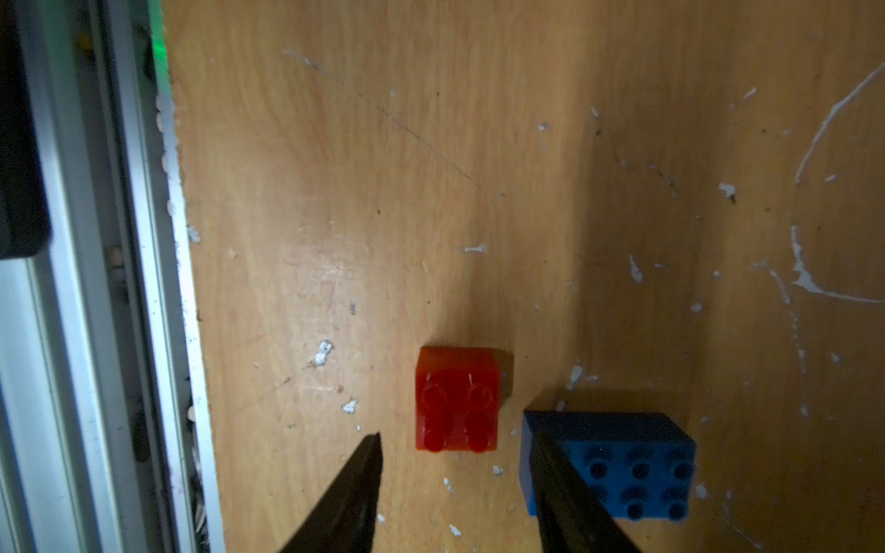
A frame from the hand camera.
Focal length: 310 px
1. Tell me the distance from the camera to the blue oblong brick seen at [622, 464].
Around 5 in.
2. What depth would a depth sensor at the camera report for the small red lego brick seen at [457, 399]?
Around 5 in.
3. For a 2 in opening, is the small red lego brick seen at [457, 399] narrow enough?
Yes.
